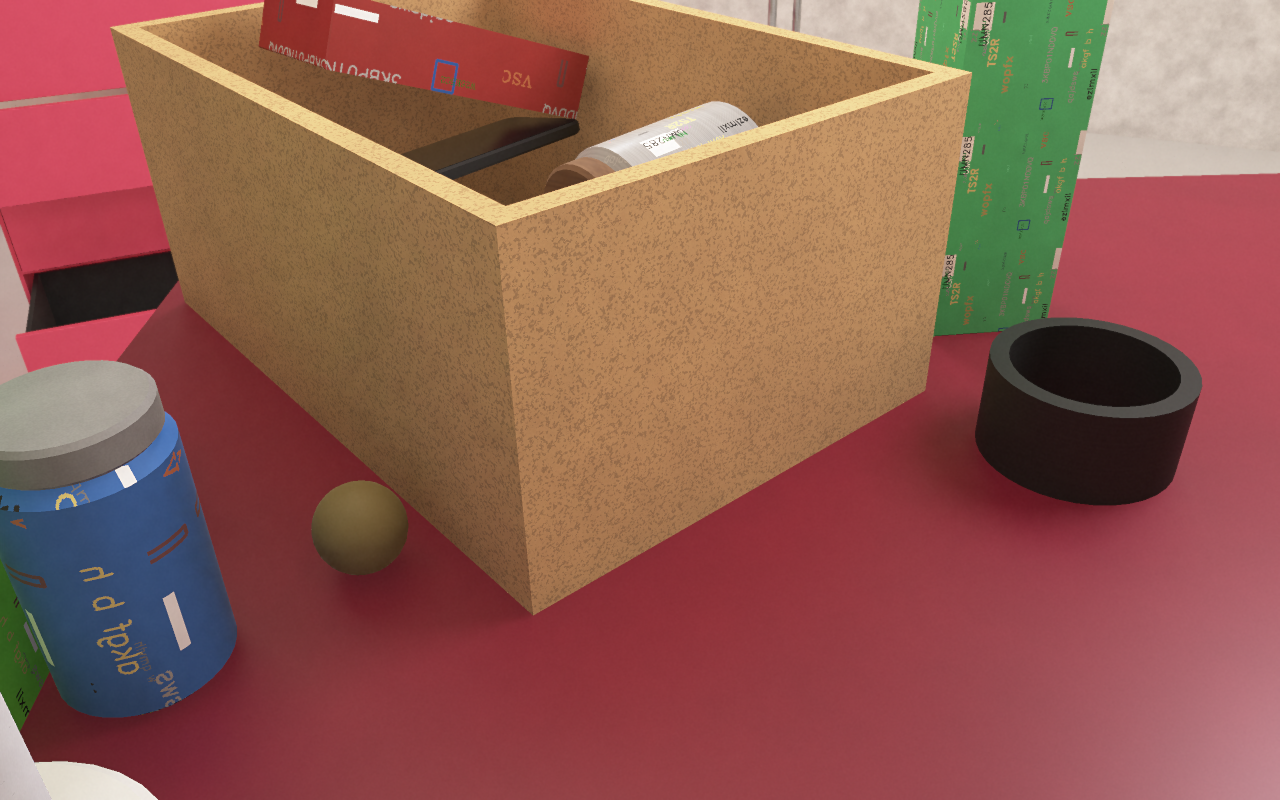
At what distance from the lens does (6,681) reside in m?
0.379

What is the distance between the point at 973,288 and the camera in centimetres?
61.0

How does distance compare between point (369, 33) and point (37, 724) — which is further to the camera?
point (369, 33)

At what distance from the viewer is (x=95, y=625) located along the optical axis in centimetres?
36.1

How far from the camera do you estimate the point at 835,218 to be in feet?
1.510

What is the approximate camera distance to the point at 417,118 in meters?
0.723

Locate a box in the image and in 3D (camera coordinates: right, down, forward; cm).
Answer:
[425, 53], at (-11.7, -19.0, 58.2)

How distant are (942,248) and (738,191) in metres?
0.161

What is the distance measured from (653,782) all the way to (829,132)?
0.260 m

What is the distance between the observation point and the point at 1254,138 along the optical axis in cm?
320.6

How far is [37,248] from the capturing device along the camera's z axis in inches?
72.43

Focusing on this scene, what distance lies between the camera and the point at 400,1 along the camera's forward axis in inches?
26.84

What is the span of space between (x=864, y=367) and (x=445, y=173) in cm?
25.8

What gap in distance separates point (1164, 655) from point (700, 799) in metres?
0.192

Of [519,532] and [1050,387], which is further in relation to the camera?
[1050,387]

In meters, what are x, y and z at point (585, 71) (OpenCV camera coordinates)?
(-0.034, -0.203, 0.656)

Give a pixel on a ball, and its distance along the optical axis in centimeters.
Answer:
[359,527], 43.2 centimeters

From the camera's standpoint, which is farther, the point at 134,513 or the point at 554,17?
the point at 554,17

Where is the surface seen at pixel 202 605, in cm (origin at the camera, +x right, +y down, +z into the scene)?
(-15.9, 7.5, 38.7)
